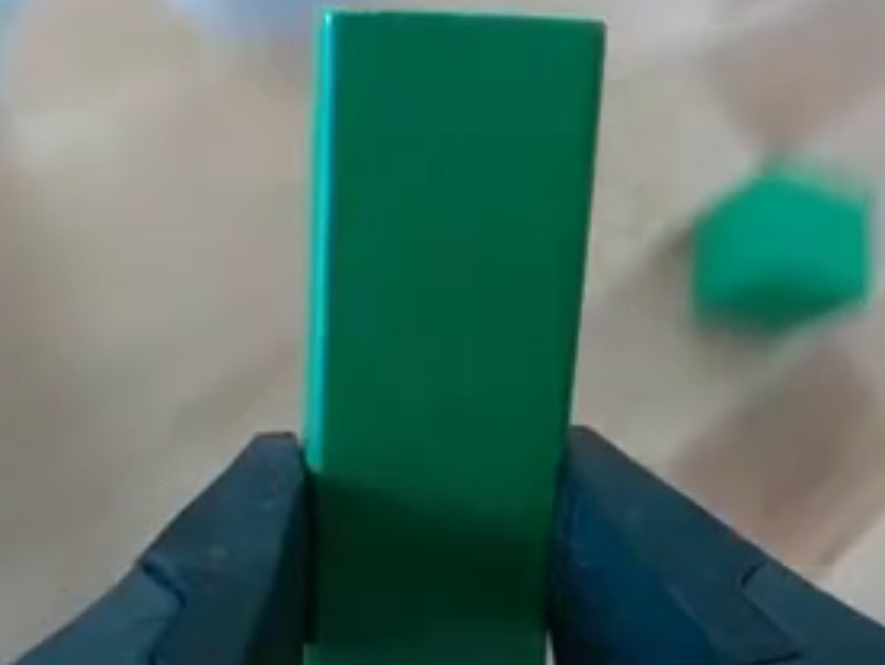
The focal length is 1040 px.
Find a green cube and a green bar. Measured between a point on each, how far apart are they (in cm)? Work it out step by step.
Green cube: pixel (781, 244), depth ≈ 24.4 cm
Green bar: pixel (455, 91), depth ≈ 8.8 cm
Difference in the image plane ≈ 9.6 cm
Depth difference = 24.4 − 8.8 = 15.6 cm
Straight-line distance = √(difference in the image plane² + depth difference²) = √(9.6² + 15.6²) = 18.3 cm
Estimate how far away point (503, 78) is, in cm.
8.8
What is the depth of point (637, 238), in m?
0.267
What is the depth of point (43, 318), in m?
0.212
